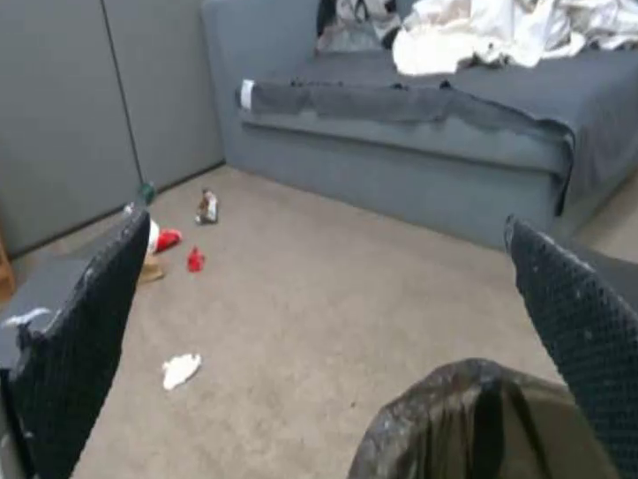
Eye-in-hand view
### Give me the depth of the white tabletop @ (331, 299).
I don't see a white tabletop.

### Would you say point (189, 216) is behind point (216, 396), depth-wise, from the camera's view? (yes/no)
Yes

### Can you see the trash can? (yes/no)
Yes

